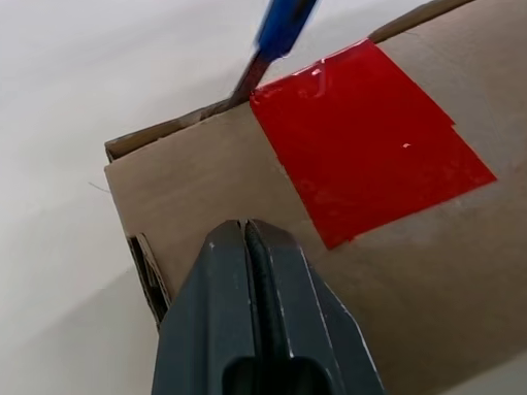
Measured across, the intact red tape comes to 4.5 centimeters.
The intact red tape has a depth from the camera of 10.9 centimeters.
